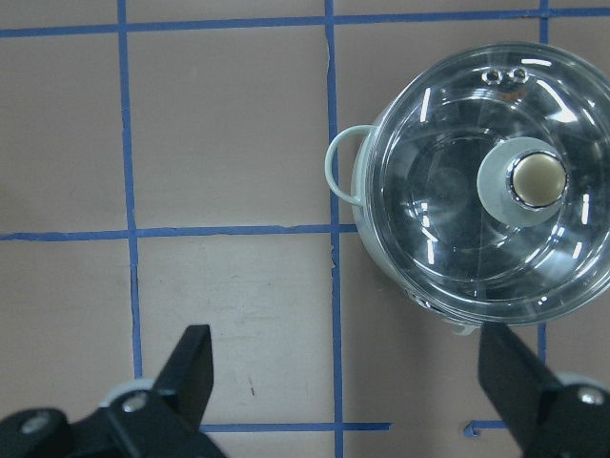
[INFO] depth at the point at 69,121: 520 mm
[INFO] the point at 518,371 to the point at 563,31 dist: 513 mm
[INFO] foreground pick, the point at 80,352 vs the point at 518,371: the point at 518,371
[INFO] the point at 305,316 camera distance: 524 mm
